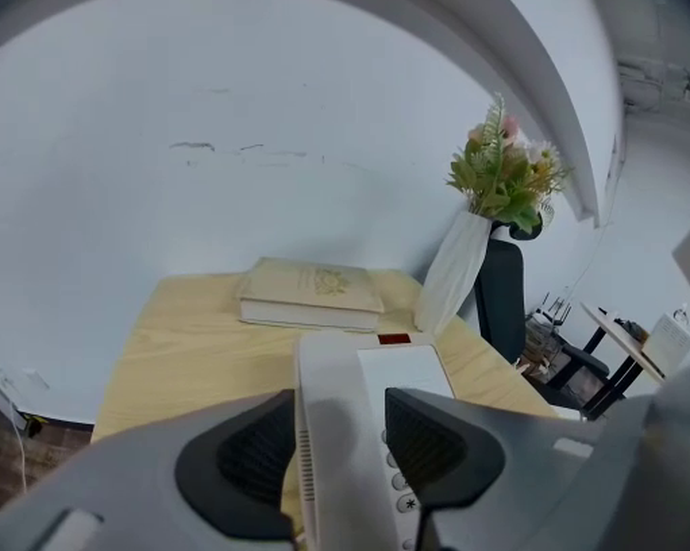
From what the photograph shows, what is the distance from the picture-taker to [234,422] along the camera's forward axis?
2.16 inches

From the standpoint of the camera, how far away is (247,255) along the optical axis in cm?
40.2

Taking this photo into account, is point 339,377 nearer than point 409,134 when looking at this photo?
Yes

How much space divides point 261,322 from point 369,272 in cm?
32.1

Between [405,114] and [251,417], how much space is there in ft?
1.831

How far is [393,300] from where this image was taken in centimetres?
42.9

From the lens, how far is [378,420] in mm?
142

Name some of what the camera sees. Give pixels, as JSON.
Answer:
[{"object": "handset", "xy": [339, 478]}]

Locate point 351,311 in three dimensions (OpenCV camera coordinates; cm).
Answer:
(1.0, 5.3, 30.0)

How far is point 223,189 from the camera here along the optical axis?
329mm

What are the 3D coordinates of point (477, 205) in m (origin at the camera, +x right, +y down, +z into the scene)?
(0.186, -0.101, 0.255)

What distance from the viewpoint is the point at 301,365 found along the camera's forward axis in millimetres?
169

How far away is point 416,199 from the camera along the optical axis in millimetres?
505

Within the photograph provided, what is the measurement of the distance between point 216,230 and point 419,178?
478 mm

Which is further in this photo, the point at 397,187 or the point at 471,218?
the point at 397,187

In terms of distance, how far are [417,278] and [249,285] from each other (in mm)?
523

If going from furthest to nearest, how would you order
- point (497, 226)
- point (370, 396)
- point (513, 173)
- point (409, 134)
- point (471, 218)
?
point (497, 226) > point (409, 134) > point (471, 218) > point (513, 173) > point (370, 396)

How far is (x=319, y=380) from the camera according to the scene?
16.1cm
